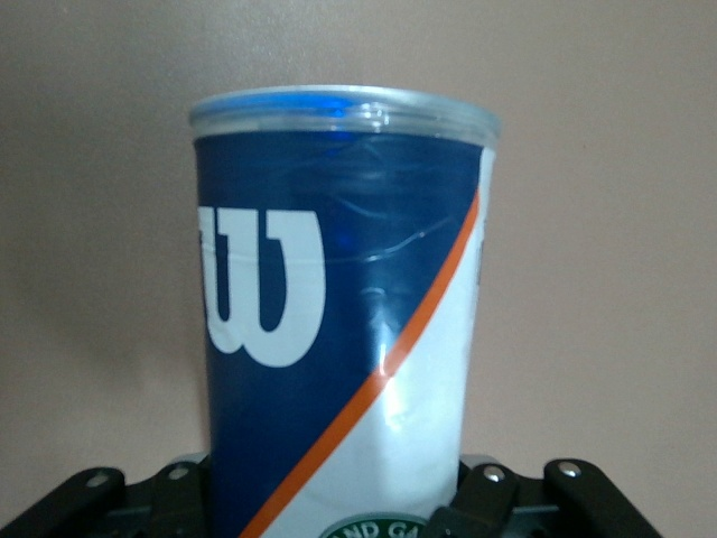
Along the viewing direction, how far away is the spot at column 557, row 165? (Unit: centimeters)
22.0 centimeters.
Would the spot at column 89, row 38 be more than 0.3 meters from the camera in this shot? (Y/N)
N.
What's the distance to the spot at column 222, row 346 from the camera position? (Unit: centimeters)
9.8 centimeters.
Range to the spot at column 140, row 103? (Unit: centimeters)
17.6 centimeters.
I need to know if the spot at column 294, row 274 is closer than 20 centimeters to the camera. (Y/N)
Y.
